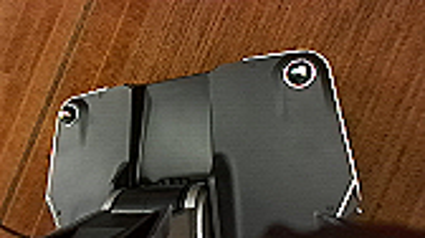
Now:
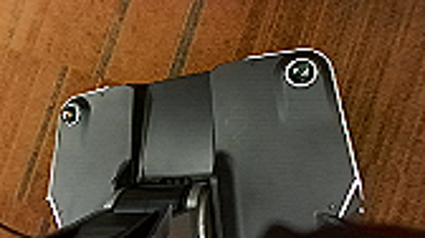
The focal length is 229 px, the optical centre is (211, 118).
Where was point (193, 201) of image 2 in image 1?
[191, 201]
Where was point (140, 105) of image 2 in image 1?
[137, 105]
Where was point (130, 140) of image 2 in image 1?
[127, 141]
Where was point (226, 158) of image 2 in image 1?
[224, 158]
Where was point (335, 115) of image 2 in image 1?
[332, 115]
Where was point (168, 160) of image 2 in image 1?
[166, 161]
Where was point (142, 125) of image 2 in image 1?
[140, 126]
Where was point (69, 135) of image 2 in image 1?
[67, 135]
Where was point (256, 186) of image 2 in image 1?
[254, 187]
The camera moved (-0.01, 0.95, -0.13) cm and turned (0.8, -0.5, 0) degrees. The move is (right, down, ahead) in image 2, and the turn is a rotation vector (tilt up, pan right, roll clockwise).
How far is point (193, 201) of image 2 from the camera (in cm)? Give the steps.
Match in image 1: (191, 201)
Lens distortion: small
Without the rotation = (191, 201) rotated by (-0.8, 0.5, 0) degrees = (193, 205)
Parallax in y = 205 - 201 = 4 px, too small to triangulate
Depth: about 35.0 cm
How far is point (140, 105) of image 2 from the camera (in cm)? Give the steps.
Match in image 1: (137, 105)
Lens distortion: small
Without the rotation = (137, 105) rotated by (-0.8, 0.5, 0) degrees = (139, 108)
Parallax in y = 108 - 105 = 3 px, too small to triangulate
Depth: about 52.9 cm
